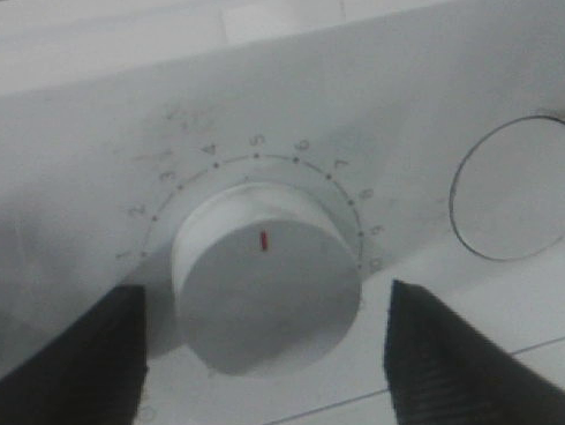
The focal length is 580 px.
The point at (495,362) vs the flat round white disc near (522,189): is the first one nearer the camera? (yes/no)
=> yes
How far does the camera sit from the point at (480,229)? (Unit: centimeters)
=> 13.7
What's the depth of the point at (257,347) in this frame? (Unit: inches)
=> 4.6
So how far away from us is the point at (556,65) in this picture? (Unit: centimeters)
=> 12.6
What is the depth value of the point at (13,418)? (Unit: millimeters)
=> 72
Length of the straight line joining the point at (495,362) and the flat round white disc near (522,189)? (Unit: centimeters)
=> 5.9
